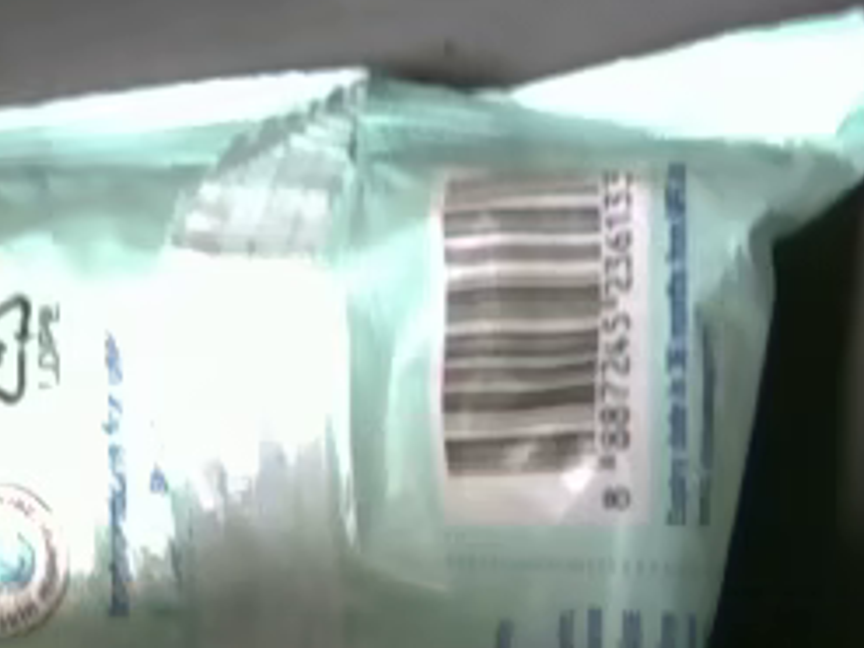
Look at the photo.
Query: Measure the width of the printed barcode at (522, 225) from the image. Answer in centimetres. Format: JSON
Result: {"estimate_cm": 1.0}
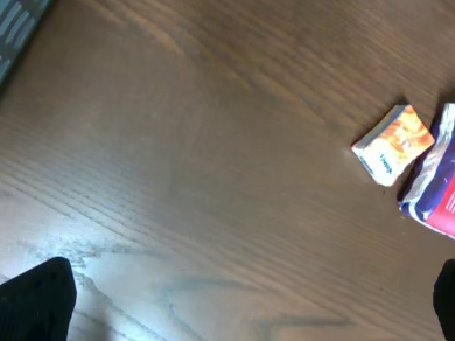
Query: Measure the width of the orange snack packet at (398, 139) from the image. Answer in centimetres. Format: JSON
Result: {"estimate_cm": 5.0}
